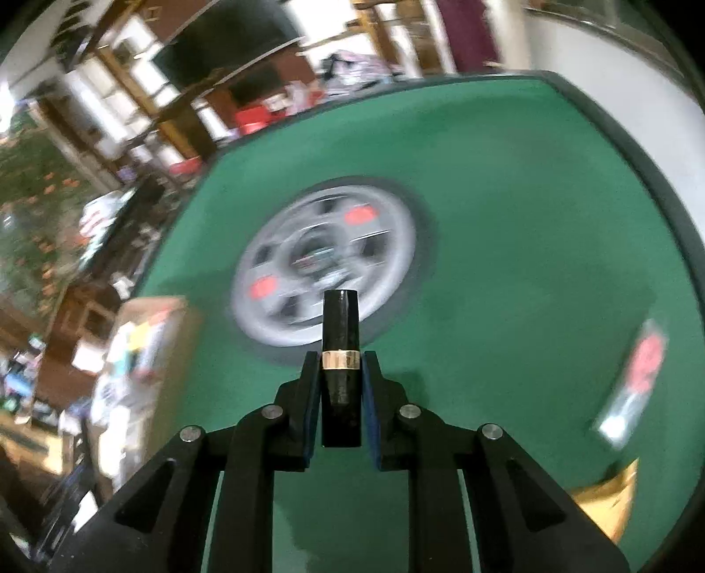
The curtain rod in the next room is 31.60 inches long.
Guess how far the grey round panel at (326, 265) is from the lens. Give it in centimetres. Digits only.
25.1

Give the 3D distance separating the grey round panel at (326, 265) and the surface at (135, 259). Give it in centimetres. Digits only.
225.6

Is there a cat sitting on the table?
No, there is no cat on the table.

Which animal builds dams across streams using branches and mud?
A beaver

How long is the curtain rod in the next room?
The curtain rod is 31.60 inches long.

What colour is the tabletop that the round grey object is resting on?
The tabletop is green.

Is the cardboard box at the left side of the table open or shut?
The box is open, with things showing inside it.

